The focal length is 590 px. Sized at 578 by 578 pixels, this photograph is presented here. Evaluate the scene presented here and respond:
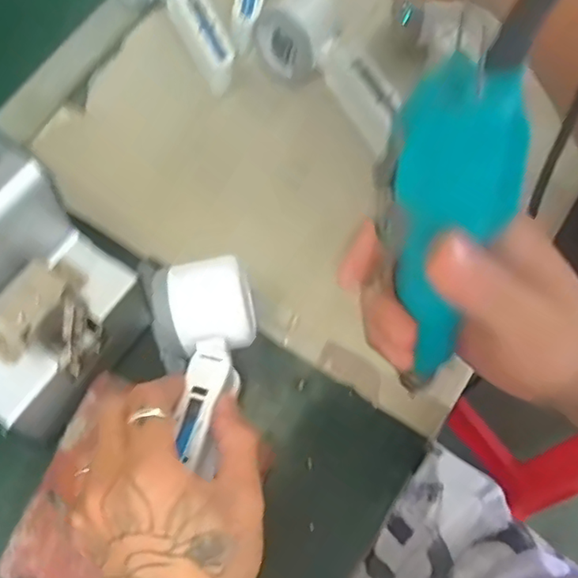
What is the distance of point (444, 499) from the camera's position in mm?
569

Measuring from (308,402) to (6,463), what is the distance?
224 mm

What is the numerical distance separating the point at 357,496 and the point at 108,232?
280mm

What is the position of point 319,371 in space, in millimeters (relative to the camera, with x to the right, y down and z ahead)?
(22, 63, 444)

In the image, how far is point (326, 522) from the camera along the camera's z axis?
16.01 inches

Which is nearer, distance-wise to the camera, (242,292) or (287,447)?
(242,292)

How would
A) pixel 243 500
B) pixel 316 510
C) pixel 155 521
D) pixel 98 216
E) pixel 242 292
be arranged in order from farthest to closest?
pixel 98 216, pixel 316 510, pixel 242 292, pixel 243 500, pixel 155 521

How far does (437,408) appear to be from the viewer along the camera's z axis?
17.14 inches

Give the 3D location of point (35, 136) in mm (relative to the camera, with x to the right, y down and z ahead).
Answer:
(-218, -128, 511)

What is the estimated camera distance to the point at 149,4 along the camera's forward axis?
556 millimetres

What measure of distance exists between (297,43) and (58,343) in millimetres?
323

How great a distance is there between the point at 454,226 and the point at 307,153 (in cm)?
30.5

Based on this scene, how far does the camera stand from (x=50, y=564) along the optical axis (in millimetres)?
329

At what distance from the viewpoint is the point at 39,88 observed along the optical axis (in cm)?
52.5

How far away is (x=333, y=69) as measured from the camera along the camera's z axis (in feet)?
1.73

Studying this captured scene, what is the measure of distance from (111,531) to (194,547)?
0.04m

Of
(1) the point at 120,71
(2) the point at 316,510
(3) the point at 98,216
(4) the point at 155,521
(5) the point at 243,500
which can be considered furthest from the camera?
(1) the point at 120,71

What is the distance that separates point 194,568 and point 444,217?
18.2cm

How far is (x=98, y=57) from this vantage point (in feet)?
1.75

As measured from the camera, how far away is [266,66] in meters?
0.56

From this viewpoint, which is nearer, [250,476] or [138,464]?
[138,464]

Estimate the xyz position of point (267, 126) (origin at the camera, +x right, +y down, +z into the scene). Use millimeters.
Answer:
(-20, -135, 529)

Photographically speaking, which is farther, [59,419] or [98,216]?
[98,216]
